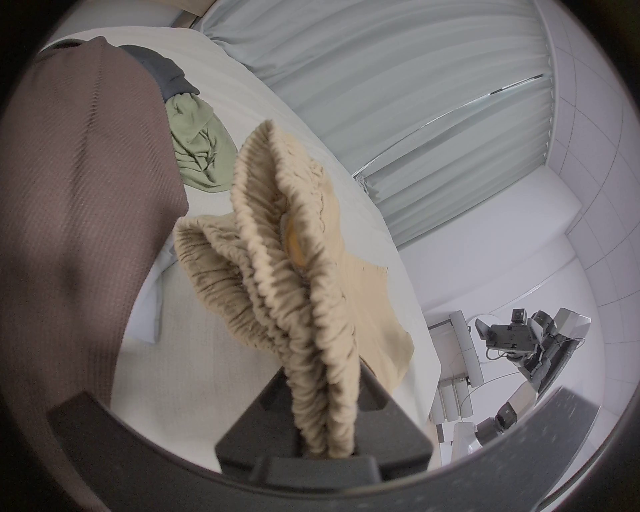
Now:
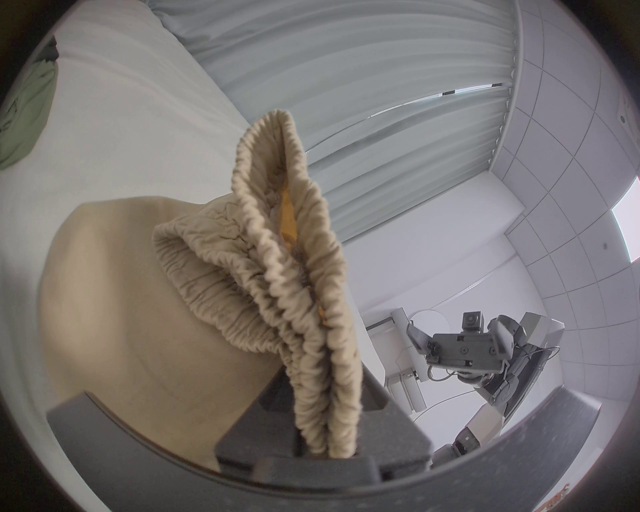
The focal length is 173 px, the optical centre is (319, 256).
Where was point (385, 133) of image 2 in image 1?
[442, 138]
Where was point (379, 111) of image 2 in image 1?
[435, 117]
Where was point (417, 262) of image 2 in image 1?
[478, 263]
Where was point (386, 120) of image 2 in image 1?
[442, 126]
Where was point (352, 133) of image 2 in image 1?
[412, 141]
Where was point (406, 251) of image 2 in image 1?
[467, 252]
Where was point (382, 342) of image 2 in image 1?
[440, 344]
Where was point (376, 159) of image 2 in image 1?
[436, 163]
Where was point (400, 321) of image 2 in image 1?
[458, 324]
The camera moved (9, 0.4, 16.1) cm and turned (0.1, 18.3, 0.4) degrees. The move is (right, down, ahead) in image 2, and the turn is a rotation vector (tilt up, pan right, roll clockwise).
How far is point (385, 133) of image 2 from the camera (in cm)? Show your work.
In image 1: (442, 138)
Lens distortion: too large to triangulate
Depth: about 108.2 cm
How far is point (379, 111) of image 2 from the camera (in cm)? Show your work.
In image 1: (435, 117)
Lens distortion: too large to triangulate
Depth: about 93.1 cm
